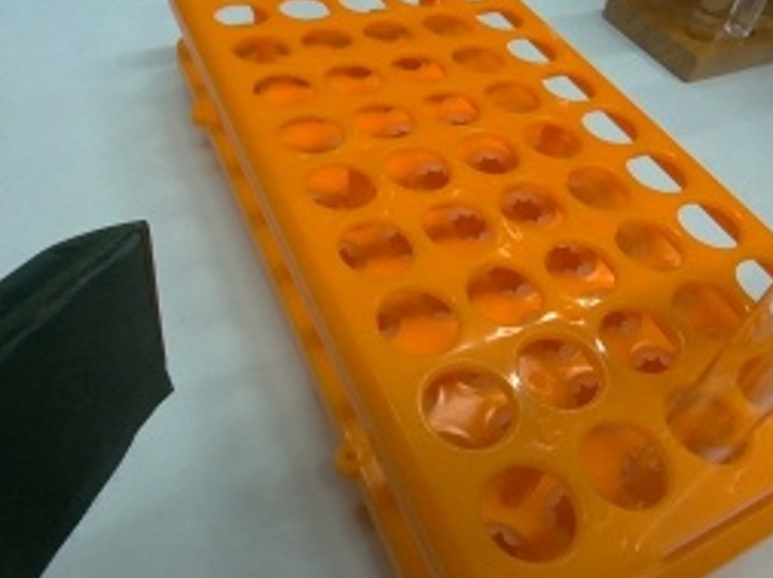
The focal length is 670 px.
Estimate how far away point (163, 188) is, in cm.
23.0
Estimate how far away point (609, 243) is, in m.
0.17
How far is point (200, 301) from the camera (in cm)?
20.0
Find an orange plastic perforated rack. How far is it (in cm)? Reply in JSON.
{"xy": [517, 261], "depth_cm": 16.3}
